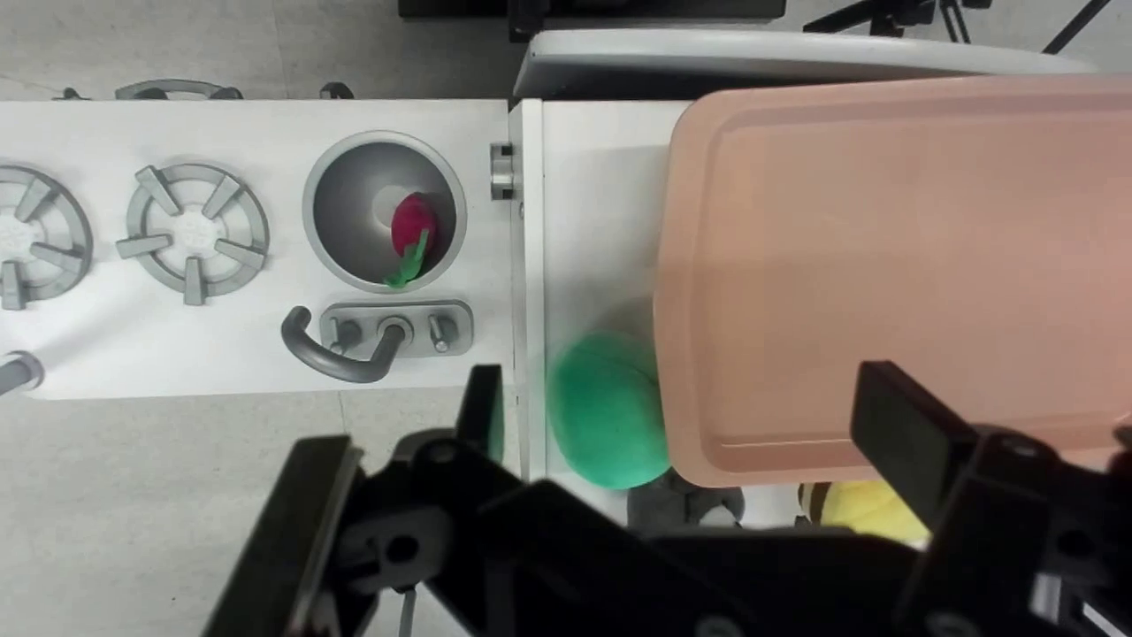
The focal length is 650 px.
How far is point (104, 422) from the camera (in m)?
1.20
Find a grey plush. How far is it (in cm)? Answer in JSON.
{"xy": [664, 503], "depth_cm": 30.7}
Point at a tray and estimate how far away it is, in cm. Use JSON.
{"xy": [912, 266], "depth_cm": 24.7}
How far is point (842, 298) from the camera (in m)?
0.25
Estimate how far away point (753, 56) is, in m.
0.24
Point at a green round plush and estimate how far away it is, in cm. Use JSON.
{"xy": [607, 411], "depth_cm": 26.0}
